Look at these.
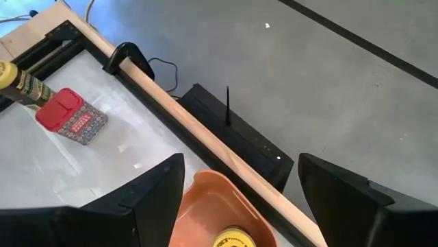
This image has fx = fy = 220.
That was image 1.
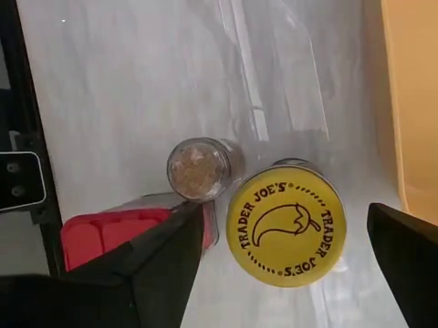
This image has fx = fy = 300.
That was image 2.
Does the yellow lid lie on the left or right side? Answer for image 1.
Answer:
left
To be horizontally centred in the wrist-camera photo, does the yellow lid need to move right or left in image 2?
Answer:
left
